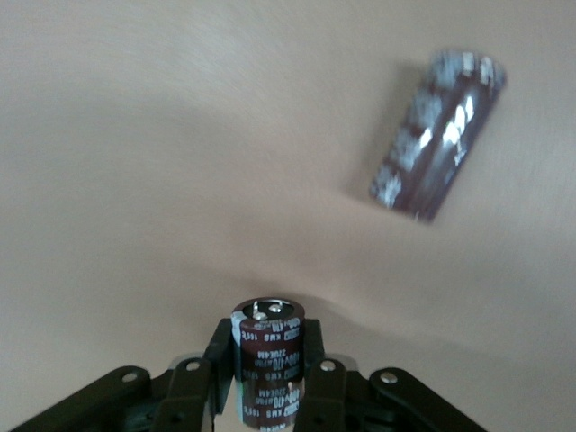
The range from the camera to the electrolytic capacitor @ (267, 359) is 13.2 cm.
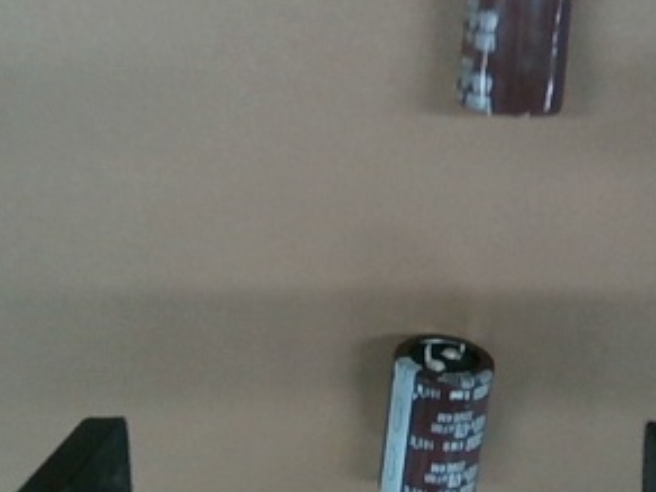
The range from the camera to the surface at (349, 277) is 27.4 cm.
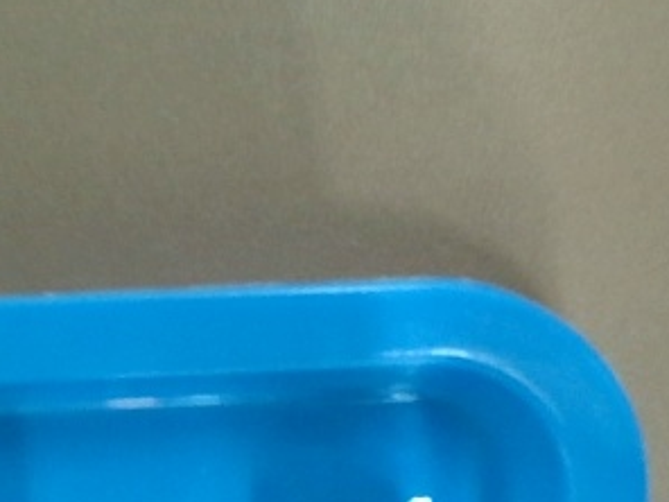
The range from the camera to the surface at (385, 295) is 14.3 cm.
